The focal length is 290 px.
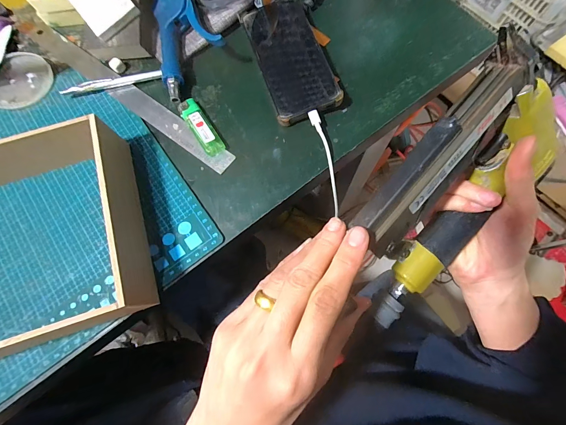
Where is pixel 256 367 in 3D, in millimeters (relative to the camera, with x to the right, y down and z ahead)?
(-13, 78, 149)

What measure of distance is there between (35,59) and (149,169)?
0.678 ft

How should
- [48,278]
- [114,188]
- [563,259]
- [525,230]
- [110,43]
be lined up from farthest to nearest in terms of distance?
1. [563,259]
2. [110,43]
3. [48,278]
4. [114,188]
5. [525,230]

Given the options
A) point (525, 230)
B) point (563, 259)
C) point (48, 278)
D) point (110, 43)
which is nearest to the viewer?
point (525, 230)

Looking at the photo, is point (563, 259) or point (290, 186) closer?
point (290, 186)

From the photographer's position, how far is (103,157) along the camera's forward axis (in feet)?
0.87

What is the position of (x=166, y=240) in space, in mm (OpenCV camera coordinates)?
(-116, 28, 296)

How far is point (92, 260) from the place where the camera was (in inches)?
11.72

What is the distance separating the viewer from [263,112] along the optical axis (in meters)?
0.33

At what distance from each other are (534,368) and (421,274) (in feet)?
0.45

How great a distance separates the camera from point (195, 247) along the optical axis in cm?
29.5

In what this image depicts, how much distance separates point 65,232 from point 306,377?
0.953ft

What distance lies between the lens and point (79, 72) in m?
0.36

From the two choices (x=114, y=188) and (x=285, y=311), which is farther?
(x=114, y=188)

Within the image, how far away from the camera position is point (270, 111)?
0.33 meters

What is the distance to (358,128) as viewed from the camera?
0.32 metres

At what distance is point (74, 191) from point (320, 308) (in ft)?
1.00

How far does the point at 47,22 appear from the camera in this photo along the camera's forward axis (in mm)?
374

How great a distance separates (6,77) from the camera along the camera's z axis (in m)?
0.35

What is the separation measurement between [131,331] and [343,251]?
93.1 centimetres

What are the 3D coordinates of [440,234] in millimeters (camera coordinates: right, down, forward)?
(128, 17, 227)

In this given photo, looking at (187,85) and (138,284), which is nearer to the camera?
(138,284)

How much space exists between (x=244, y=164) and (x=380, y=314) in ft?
0.66
